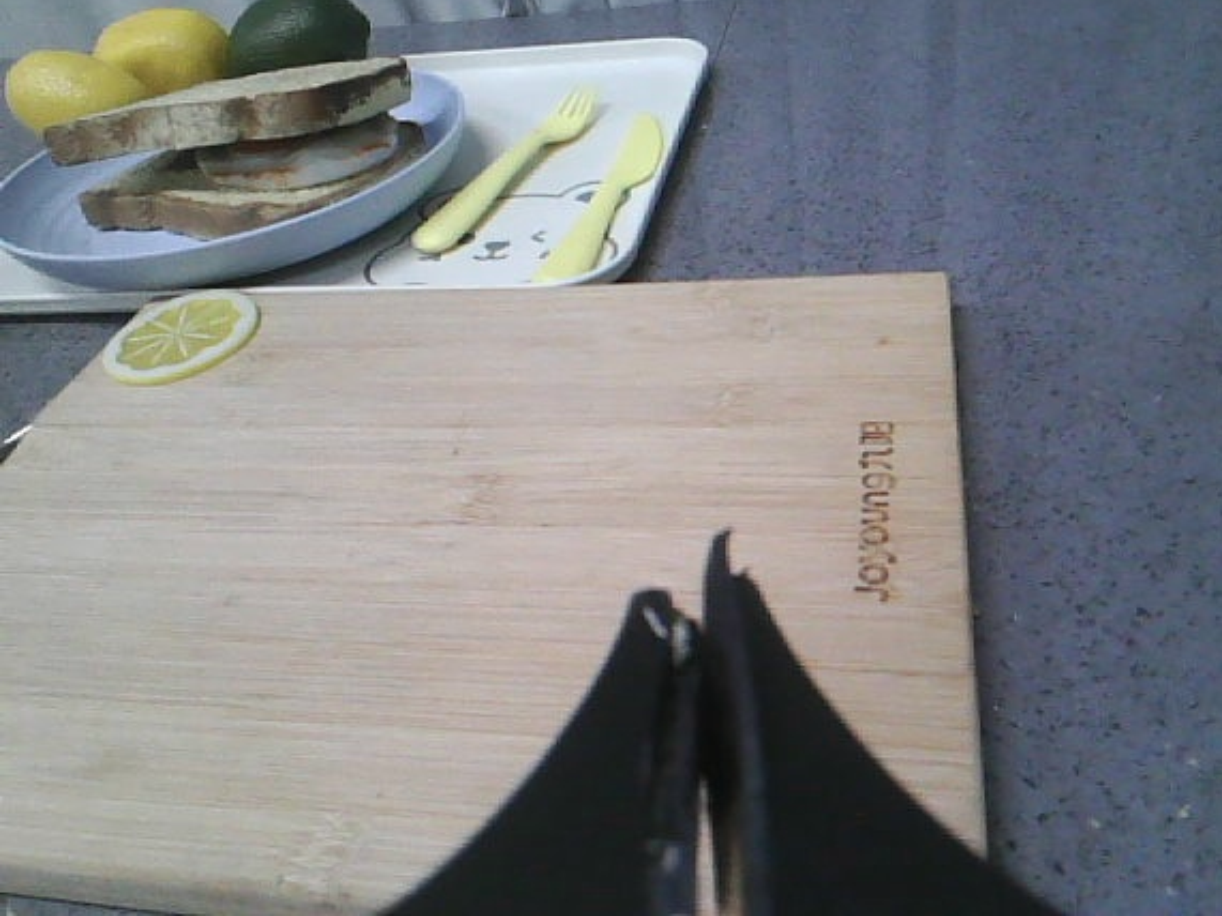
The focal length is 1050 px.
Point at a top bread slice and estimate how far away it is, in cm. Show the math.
Location: (296, 101)
Endpoints: (45, 137), (409, 85)
Size in pixels = √((409 − 45)² + (137 − 85)²) = 368 px
Physical size ≈ 16.5 cm
Distance from the camera = focal length × physical size ÷ size in pixels = 1050 × 16.5 ÷ 368 = 47.1 cm
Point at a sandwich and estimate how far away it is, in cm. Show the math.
Location: (253, 150)
Endpoints: (79, 195), (387, 113)
Size in pixels = √((387 − 79)² + (195 − 113)²) = 319 px
Physical size ≈ 15.1 cm
Distance from the camera = focal length × physical size ÷ size in pixels = 1050 × 15.1 ÷ 319 = 49.7 cm
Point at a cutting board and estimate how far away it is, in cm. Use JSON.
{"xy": [322, 578], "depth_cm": 30.0}
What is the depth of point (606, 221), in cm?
46.3
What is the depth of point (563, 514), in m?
0.306
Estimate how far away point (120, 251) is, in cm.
50.9
